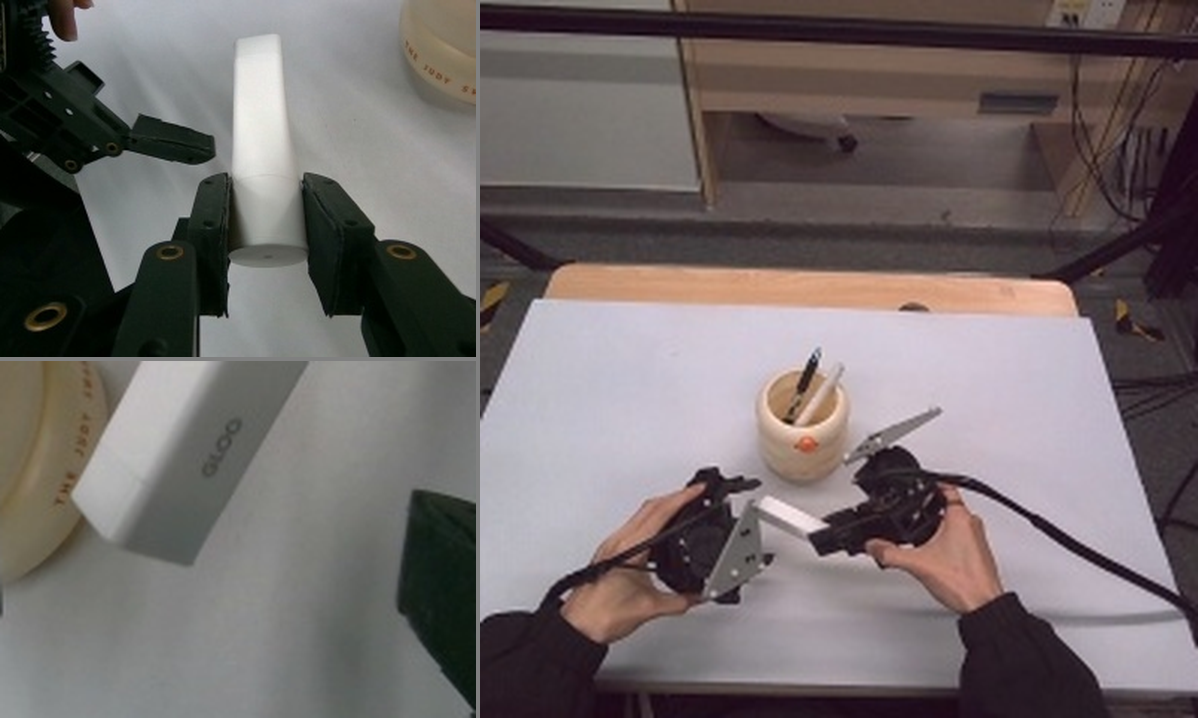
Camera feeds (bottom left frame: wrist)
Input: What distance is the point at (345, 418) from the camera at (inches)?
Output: 6.5 in
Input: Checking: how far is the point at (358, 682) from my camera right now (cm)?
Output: 14.9 cm
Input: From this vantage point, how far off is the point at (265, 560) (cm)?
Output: 16.7 cm
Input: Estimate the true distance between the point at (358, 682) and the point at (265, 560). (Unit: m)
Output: 0.039 m
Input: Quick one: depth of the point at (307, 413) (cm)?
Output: 17.1 cm
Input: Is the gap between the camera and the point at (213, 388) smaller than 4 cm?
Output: nope
